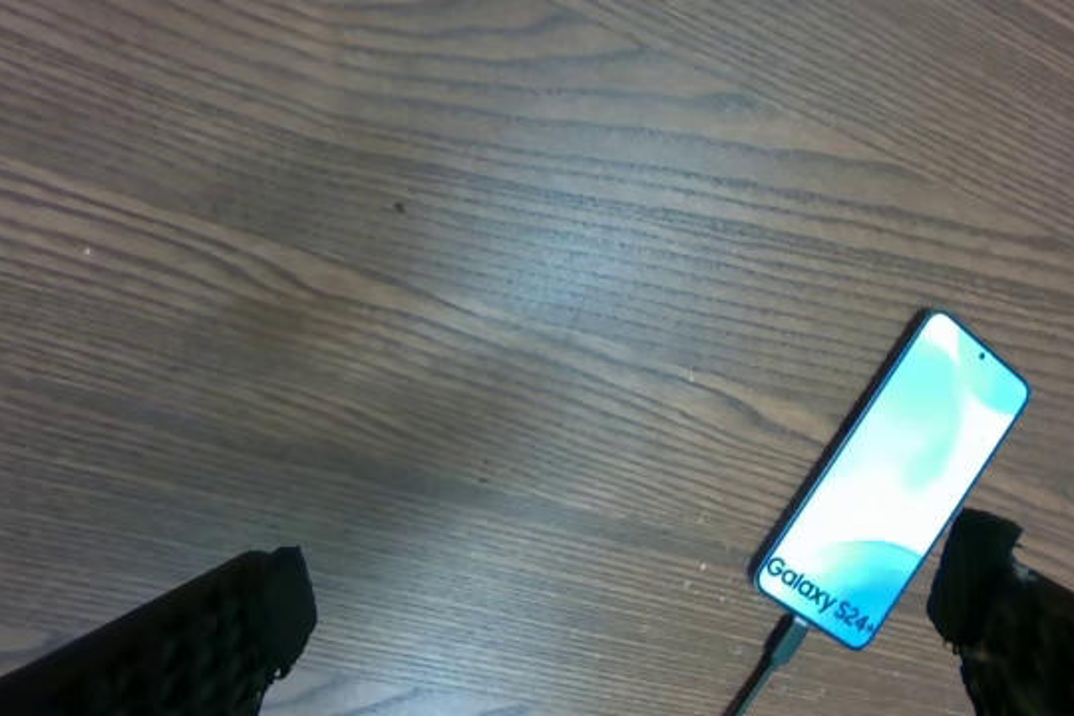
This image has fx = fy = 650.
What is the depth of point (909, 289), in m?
0.303
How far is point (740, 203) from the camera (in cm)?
27.8
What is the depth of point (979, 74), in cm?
30.0
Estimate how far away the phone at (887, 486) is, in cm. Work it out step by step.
True span ≈ 15.5 cm
Endpoints: (802, 616), (983, 342)
Span in pixels = √((983 - 802)² + (616 - 342)²) = 328 px
Distance = focal length × true span / span in pixels = 650 × 15.5 / 328 = 30.7 cm
